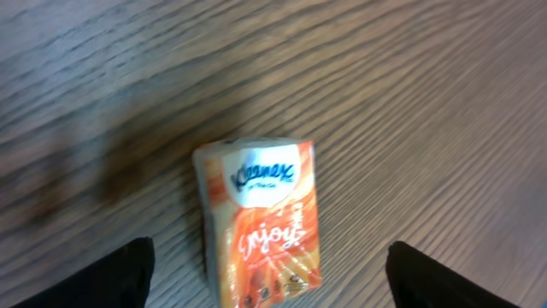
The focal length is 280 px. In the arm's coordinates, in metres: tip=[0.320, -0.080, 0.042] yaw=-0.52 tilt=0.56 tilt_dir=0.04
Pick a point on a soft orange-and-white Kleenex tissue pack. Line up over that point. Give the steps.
Soft orange-and-white Kleenex tissue pack: pixel (255, 170)
Going straight down, the gripper lands at: (247, 232)
Gap right in the image ≈ 0.002 m
Gap up in the image ≈ 0.027 m
Image right, in the arm's axes = (cos(yaw), sin(yaw)) = (cos(-0.52), sin(-0.52)) = (0.868, -0.497)
Image up, in the arm's axes = (-sin(yaw), cos(yaw)) = (0.497, 0.868)
Move = gap right × image right + gap up × image up = 0.002 × (0.868, -0.497) + 0.027 × (0.497, 0.868) = (0.015, 0.022) m
Target = tip + move = (0.320, -0.080) + (0.015, 0.022) = (0.335, -0.058) m
Length of the move = √(0.015² + 0.022²) = 0.027 m
Lined up before moving (within 0.02 m)? 0.027 ≥ 0.02, so no
